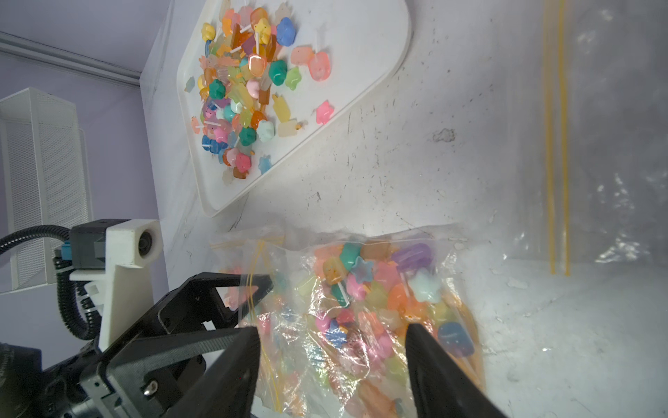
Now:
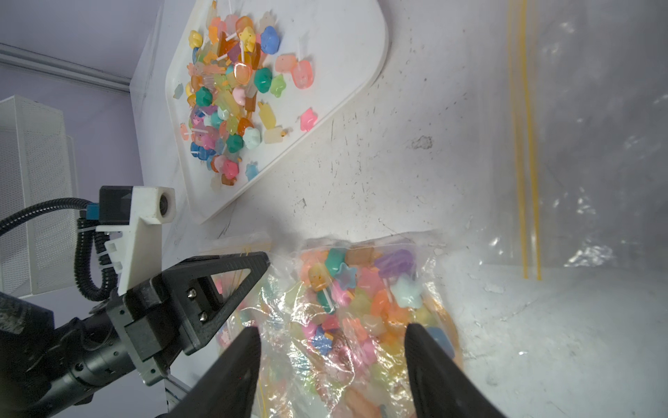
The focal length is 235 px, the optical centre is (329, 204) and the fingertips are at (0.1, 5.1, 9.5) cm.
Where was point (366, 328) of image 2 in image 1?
[383, 322]
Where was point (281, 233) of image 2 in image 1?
[294, 227]
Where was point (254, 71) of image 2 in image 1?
[269, 63]
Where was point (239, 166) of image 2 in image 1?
[252, 159]
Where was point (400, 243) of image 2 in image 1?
[418, 238]
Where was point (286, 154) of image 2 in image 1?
[300, 147]
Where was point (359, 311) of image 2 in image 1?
[375, 305]
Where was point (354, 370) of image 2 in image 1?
[369, 364]
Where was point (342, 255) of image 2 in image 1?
[358, 249]
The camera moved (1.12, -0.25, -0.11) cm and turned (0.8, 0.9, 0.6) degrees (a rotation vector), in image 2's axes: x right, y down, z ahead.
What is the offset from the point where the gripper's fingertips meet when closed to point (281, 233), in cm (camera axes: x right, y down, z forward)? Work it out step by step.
Same point in image 1: (294, 227)
Lens distortion: small
With the camera's turn undone = (294, 227) rotated by (-0.8, -0.9, -0.6) degrees = (290, 231)
Disparity in x = 290 - 281 = 9 px, too small to triangulate
Depth by eye: about 27.0 cm
Right of the camera = (x - centre x) * depth / focal length = (281 - 329) * 27.0 / 235 = -5.5 cm
Down from the camera = (y - centre y) * depth / focal length = (233 - 204) * 27.0 / 235 = 3.3 cm
Offset = (right, down, depth) - fingertips = (-5.5, 3.3, 27.0) - (0.1, 5.1, 9.5) = (-5.6, -1.8, 17.5) cm
Between the fingers? no
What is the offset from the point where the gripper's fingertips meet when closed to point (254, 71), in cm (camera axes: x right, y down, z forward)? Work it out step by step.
Same point in image 1: (269, 63)
Lens distortion: small
With the camera's turn undone = (269, 63) rotated by (-0.8, -0.9, -0.6) degrees = (264, 68)
Disparity in x = 264 - 254 = 10 px
Pixels from centre = 264 - 329 = -65 px
Depth = (focal length * move right - pixels from centre * move ahead) / disparity = (235 * 1.12 - (-65) * (-0.11)) / 10 = (263.2 - 7.15) / 10 = 256.05 / 10 = 25.6 cm
Right of the camera: about -8.2 cm
Down from the camera: about -13.5 cm
Offset = (right, down, depth) - fingertips = (-8.2, -13.5, 25.6) - (0.1, 5.1, 9.5) = (-8.3, -18.6, 16.1) cm
Between the fingers? no
